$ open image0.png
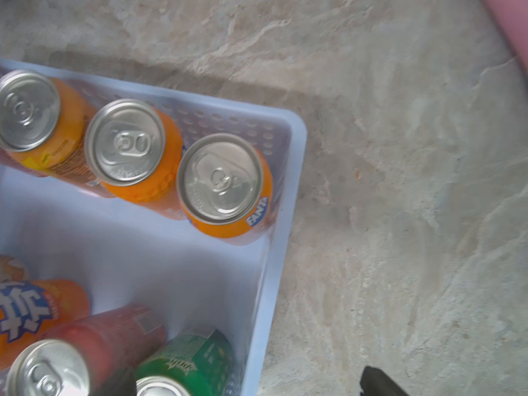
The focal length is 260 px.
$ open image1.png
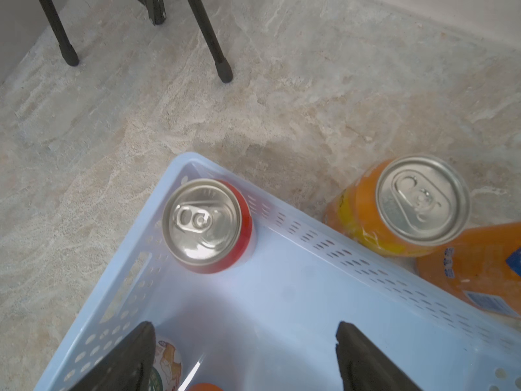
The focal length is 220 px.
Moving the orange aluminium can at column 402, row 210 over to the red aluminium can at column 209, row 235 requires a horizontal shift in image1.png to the left.
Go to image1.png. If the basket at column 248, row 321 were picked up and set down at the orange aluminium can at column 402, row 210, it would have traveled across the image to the right.
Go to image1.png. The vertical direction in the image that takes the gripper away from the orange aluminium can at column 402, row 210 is down.
